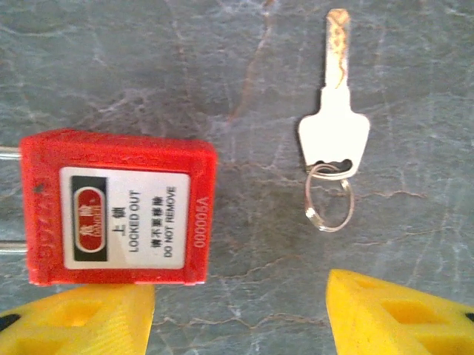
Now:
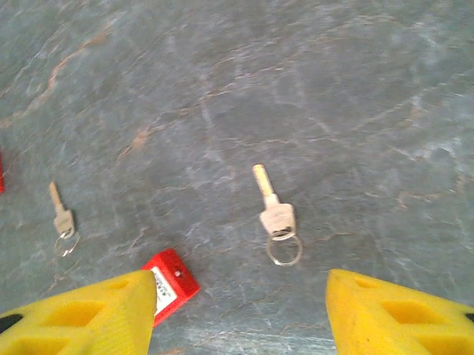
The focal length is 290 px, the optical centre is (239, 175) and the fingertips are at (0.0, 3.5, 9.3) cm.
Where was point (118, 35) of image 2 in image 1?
out of view
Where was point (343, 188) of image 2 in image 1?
[448, 121]
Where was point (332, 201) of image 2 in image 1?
[425, 138]
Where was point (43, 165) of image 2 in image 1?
out of view
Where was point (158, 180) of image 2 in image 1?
out of view
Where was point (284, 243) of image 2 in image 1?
[320, 186]
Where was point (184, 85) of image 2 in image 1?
out of view
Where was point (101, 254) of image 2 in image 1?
out of view
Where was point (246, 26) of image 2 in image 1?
out of view
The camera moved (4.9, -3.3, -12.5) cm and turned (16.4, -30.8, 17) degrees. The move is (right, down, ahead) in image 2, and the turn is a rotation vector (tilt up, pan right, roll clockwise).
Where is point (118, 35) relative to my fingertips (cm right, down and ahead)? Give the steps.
Same point in image 1: out of view, so can't triangulate
Depth ≈ 24.0 cm
Right of the camera = (x − centre x) × depth ÷ focal length = (118 − 239) × 24.0 ÷ 290 = -10.0 cm
Down from the camera = (y − centre y) × depth ÷ focal length = (35 − 175) × 24.0 ÷ 290 = -11.6 cm
From the fingertips = (right, down, depth) − fingertips = (-10.0, -11.6, 24.0) − (0.0, 3.5, 9.3) = (-10.0, -15.1, 14.7) cm
Between the fingers? no
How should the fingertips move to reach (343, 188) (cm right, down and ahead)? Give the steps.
Same point in image 1: (448, 121)
Lens distortion: small
Corrected for the turn = (448, 121) rotated by (-16.4, 30.8, -17) degrees = (808, 53)
Parallax in x = 808 − 343 = 465 px
Pixels from centre = 808 − 239 = 569 px
Depth = (focal length × move right − pixels from centre × move ahead) ÷ parallax = (290 × 4.9 − 569 × (-12.5)) ÷ 465 = (1421 − (-7112.5)) ÷ 465 = 8533.5 ÷ 465 = 18.4 cm
Right of the camera = (x − centre x) × depth ÷ focal length = (343 − 239) × 18.4 ÷ 290 = 6.6 cm
Down from the camera = (y − centre y) × depth ÷ focal length = (188 − 175) × 18.4 ÷ 290 = 0.8 cm
From the fingertips = (right, down, depth) − fingertips = (6.6, 0.8, 18.4) − (0.0, 3.5, 9.3) = (6.6, -2.7, 9.1) cm
Between the fingers? no
